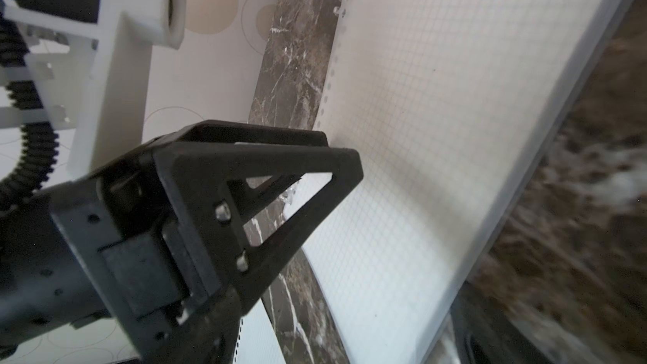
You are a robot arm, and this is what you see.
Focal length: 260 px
1. How far to the left or right of where the gripper is pointing is the grid page @ <472, 6>?
(A) right 0.053 m
(B) left 0.053 m
(A)
2. Measured only along the gripper's pointing direction, how far away from the fingertips is the grid page @ <472, 6>?
(A) 0.265 m
(B) 0.126 m
(C) 0.060 m
(C)
